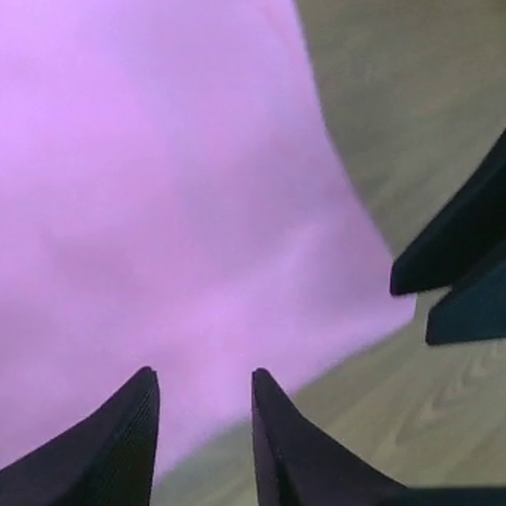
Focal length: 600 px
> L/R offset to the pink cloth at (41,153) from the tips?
6.1cm to the left
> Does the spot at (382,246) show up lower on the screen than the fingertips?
no
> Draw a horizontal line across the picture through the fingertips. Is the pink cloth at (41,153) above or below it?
above
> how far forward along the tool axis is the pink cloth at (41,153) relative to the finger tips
9.7cm
